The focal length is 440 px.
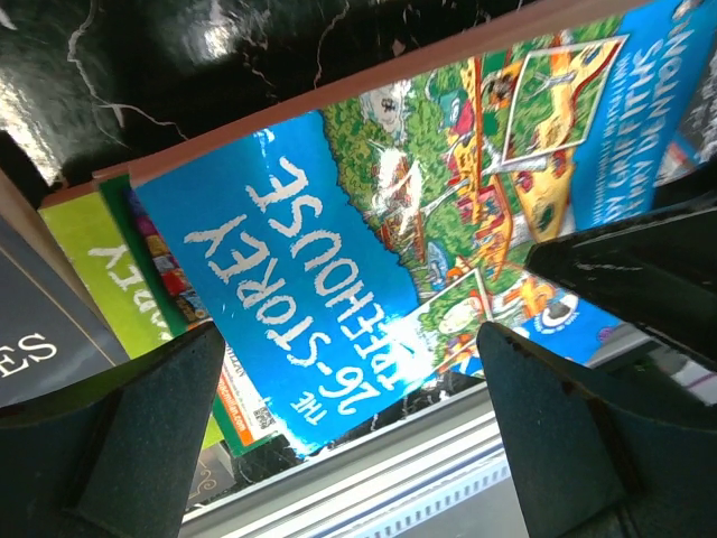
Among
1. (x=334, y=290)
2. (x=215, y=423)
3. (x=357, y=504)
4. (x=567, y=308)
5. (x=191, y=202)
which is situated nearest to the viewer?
(x=191, y=202)

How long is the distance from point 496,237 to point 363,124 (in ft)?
0.251

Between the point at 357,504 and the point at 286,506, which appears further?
the point at 357,504

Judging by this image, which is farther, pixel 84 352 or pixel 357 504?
pixel 357 504

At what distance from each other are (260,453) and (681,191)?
292 mm

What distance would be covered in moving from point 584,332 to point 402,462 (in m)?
0.180

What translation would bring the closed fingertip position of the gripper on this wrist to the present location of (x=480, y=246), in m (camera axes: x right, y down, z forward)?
(0.048, -0.030, 0.020)

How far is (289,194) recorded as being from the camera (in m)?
0.125

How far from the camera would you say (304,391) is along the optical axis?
16.3 cm

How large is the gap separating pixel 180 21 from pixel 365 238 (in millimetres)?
104

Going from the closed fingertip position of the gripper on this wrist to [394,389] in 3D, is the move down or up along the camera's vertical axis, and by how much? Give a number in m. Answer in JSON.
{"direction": "down", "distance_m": 0.030}

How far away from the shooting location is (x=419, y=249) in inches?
6.16

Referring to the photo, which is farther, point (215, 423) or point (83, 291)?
point (215, 423)

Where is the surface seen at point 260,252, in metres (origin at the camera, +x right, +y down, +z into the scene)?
(-0.030, -0.006, 0.130)

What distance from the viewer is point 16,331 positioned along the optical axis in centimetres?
16.6

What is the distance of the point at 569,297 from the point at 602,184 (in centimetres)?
13.7

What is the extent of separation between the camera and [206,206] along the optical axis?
11.7 cm

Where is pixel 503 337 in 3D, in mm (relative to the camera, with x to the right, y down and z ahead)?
(42, 19, 127)

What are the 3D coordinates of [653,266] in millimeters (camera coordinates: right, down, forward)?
(104, -2, 153)

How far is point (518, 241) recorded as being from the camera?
17.8cm

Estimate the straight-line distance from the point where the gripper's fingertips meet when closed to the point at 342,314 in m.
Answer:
0.009

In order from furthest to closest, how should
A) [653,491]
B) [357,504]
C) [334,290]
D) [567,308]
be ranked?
[357,504] > [567,308] > [334,290] > [653,491]

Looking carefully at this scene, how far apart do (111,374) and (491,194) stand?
0.428ft

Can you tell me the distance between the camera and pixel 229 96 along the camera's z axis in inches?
6.89

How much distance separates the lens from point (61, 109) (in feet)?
0.511

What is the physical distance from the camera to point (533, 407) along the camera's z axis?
0.343ft

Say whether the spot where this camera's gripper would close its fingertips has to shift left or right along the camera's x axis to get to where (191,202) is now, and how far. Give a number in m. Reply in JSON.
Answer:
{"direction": "left", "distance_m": 0.043}
